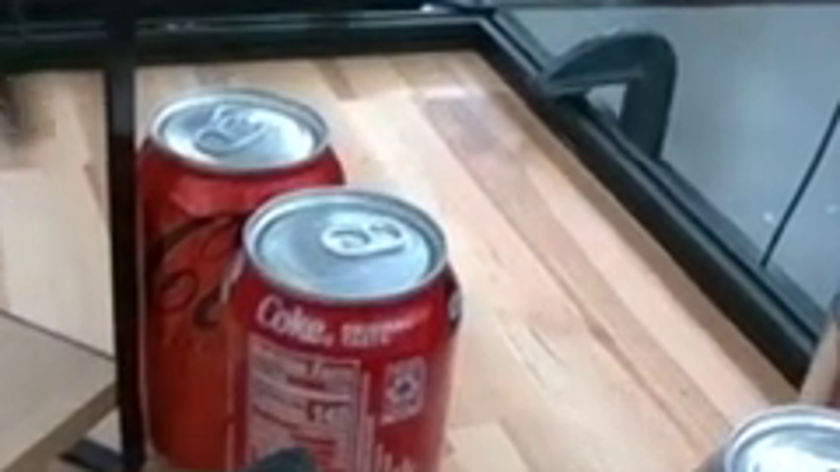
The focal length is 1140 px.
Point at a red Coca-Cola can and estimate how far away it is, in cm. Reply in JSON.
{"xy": [236, 148], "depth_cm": 33.6}
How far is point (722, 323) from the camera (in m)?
0.519
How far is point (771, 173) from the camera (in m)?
2.451
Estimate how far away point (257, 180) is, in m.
0.330
